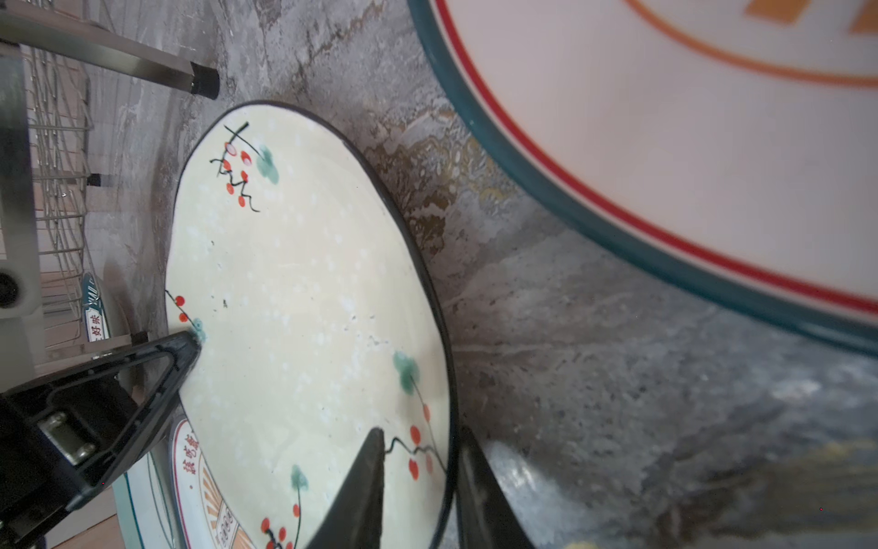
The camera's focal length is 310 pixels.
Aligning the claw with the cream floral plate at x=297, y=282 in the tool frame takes 6 cm left and 2 cm up.
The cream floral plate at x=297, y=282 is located 8 cm from the end effector's fingertips.
